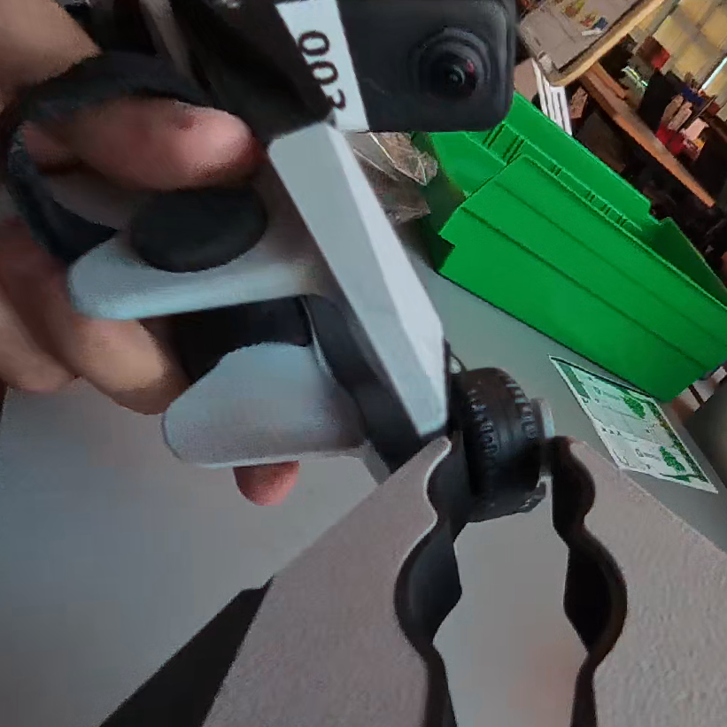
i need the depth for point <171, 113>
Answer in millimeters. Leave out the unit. 165
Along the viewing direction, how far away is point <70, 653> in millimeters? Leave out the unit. 187
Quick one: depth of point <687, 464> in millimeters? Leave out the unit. 541
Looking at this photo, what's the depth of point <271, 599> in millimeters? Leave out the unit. 93
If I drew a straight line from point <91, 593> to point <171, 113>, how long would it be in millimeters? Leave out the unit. 122
